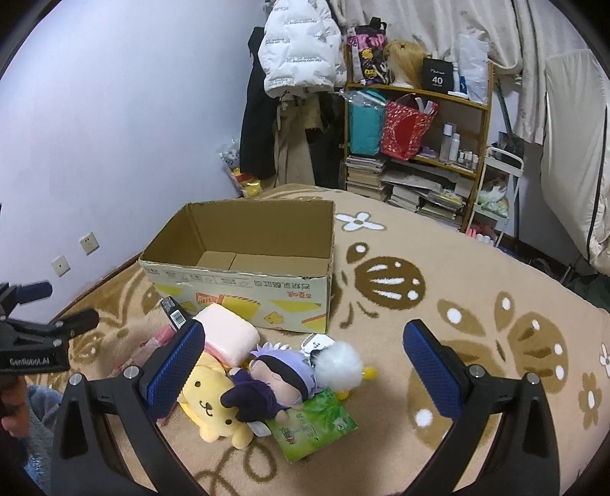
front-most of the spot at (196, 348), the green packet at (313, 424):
The spot at (196, 348)
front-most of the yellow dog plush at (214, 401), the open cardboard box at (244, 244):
The yellow dog plush
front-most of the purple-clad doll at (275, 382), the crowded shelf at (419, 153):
The purple-clad doll
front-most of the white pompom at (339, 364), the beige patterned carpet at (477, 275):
The white pompom
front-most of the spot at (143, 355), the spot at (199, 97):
The spot at (143, 355)
